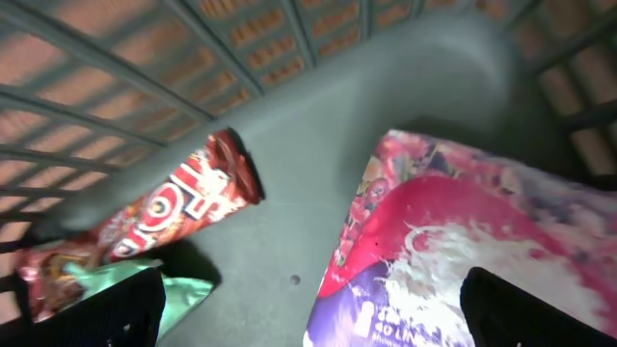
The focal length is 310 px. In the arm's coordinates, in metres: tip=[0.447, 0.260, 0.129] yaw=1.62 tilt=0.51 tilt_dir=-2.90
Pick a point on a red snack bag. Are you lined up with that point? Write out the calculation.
Red snack bag: pixel (208, 189)
Going straight down, the gripper lands at: (328, 235)
Offset right in the picture: about -0.073 m
Offset up in the picture: about 0.029 m
Picture right, in the arm's axes = (cos(yaw), sin(yaw)) = (cos(1.62), sin(1.62)) = (-0.049, 0.999)
Picture up, in the arm's axes = (-sin(yaw), cos(yaw)) = (-0.999, -0.049)
Move = offset right * picture right + offset up * picture up = -0.073 * (-0.049, 0.999) + 0.029 * (-0.999, -0.049) = (-0.025, -0.074) m
New position = tip + move = (0.447, 0.260) + (-0.025, -0.074) = (0.422, 0.186) m
Length of the move = sqrt((-0.025)^2 + (-0.074)^2) = 0.078 m
Lined up (within 0.02 m)? 0.078 >= 0.02, so no
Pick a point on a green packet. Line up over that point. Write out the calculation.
Green packet: pixel (187, 290)
Going straight down, the gripper lands at: (328, 235)
Offset right in the picture: about -0.086 m
Offset up in the picture: about -0.034 m
Picture right, in the arm's axes = (cos(yaw), sin(yaw)) = (cos(1.62), sin(1.62)) = (-0.049, 0.999)
Picture up, in the arm's axes = (-sin(yaw), cos(yaw)) = (-0.999, -0.049)
Move = offset right * picture right + offset up * picture up = -0.086 * (-0.049, 0.999) + (-0.034) * (-0.999, -0.049) = (0.038, -0.084) m
New position = tip + move = (0.447, 0.260) + (0.038, -0.084) = (0.485, 0.176) m
Length of the move = sqrt(0.038^2 + (-0.084)^2) = 0.092 m
Lined up before the move (within 0.02 m)? 0.092 >= 0.02, so no
